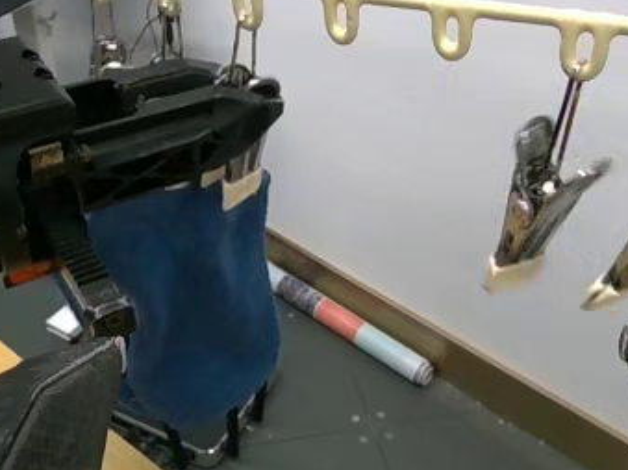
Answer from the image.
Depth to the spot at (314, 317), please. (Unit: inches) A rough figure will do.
53 inches

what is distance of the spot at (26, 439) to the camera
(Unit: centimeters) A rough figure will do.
7 centimeters

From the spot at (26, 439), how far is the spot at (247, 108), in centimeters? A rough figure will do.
17 centimeters

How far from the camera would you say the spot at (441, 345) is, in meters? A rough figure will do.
1.23 meters

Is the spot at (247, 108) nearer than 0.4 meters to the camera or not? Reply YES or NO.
YES

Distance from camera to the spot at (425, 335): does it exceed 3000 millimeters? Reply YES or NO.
NO

